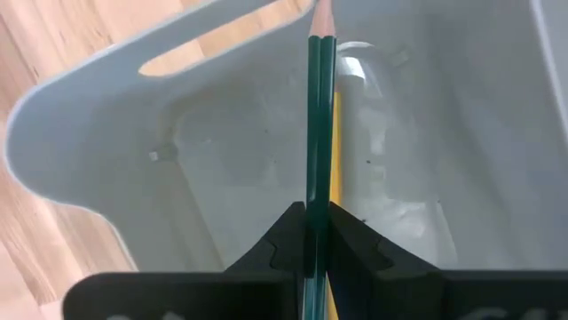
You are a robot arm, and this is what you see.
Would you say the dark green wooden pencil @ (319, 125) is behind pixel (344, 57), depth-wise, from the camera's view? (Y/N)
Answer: N
